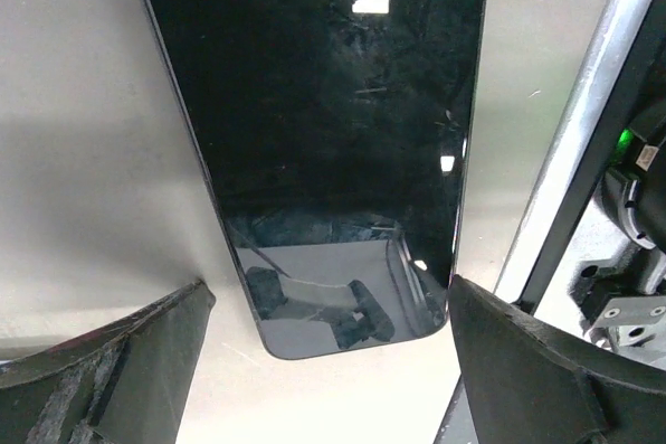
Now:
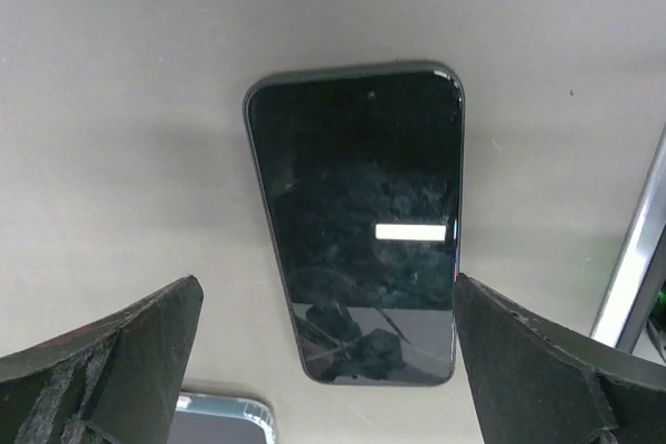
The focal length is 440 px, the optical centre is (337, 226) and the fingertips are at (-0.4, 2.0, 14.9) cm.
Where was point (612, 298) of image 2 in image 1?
[557, 157]
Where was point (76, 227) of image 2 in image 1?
out of view
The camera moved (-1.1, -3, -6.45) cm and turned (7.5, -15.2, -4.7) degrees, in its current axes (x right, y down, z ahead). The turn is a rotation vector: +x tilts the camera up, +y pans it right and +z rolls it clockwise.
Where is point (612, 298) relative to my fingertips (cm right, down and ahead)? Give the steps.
Same point in image 1: (557, 157)
Lens distortion: small
With the camera's turn undone = (557, 157) rotated by (-7.5, 15.2, 4.7) degrees = (730, 235)
Disparity in x = 730 − 612 = 118 px
Pixels from centre = 730 − 337 = 393 px
Depth = (focal length × move right − pixels from centre × move ahead) ÷ disparity = (440 × (-1.1) − 393 × (-6.45)) ÷ 118 = (-484 − (-2534.85)) ÷ 118 = 2050.85 ÷ 118 = 17.4 cm
Right of the camera ≈ 11.1 cm
Down from the camera ≈ 2.9 cm
Offset = (right, down, depth) − fingertips = (11.1, 2.9, 17.4) − (-0.4, 2.0, 14.9) = (11.5, 0.9, 2.5) cm
Between the fingers? no
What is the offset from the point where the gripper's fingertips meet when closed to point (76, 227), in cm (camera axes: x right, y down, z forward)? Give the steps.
Same point in image 1: out of view, so can't triangulate
Depth ≈ 18.9 cm
Right of the camera ≈ -11.4 cm
Down from the camera ≈ 0.1 cm
Offset = (right, down, depth) − fingertips = (-11.4, 0.1, 18.9) − (-0.4, 2.0, 14.9) = (-11.0, -1.9, 4.0) cm
Between the fingers? no
